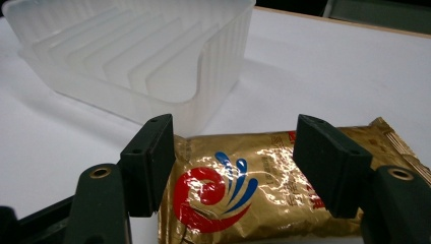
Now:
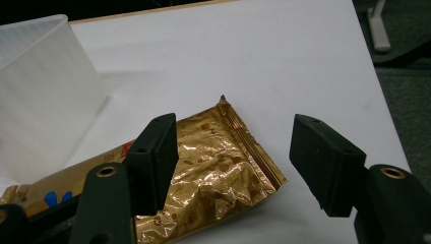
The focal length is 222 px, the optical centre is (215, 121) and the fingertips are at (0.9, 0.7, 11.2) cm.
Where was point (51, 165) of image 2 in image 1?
[198, 126]
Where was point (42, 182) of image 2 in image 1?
[203, 139]
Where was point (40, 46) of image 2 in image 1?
[238, 20]
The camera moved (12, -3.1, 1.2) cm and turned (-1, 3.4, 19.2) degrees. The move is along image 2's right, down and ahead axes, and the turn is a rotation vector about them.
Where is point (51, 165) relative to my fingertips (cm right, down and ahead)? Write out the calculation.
Same point in image 1: (198, 126)
Lens distortion: small
Without the rotation = (198, 126) rotated by (1, -3.4, -19.2) degrees = (187, 130)
Disparity in x = 187 - 51 = 136 px
Pixels from centre = 187 - 215 = -28 px
Depth = (focal length * move right - pixels from centre * move ahead) / disparity = (222 * 12 - (-28) * 1.2) / 136 = (2664 - (-33.6)) / 136 = 2697.6 / 136 = 19.8 cm
Right of the camera: about -14.8 cm
Down from the camera: about 3.9 cm
From the fingertips = (right, down, depth) - fingertips = (-14.8, 3.9, 19.8) - (0.9, 0.7, 11.2) = (-15.7, 3.2, 8.6) cm
Between the fingers? no
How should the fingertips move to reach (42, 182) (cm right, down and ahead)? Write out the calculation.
Same point in image 1: (203, 139)
Lens distortion: small
Without the rotation = (203, 139) rotated by (1, -3.4, -19.2) degrees = (196, 140)
Disparity in x = 196 - 42 = 154 px
Pixels from centre = 196 - 215 = -19 px
Depth = (focal length * move right - pixels from centre * move ahead) / disparity = (222 * 12 - (-19) * 1.2) / 154 = (2664 - (-22.8)) / 154 = 2686.8 / 154 = 17.4 cm
Right of the camera = (x - centre x) * depth / focal length = (42 - 215) * 17.4 / 222 = -13.6 cm
Down from the camera = (y - centre y) * depth / focal length = (182 - 121) * 17.4 / 222 = 4.8 cm
From the fingertips = (right, down, depth) - fingertips = (-13.6, 4.8, 17.4) - (0.9, 0.7, 11.2) = (-14.5, 4.1, 6.2) cm
Between the fingers? no
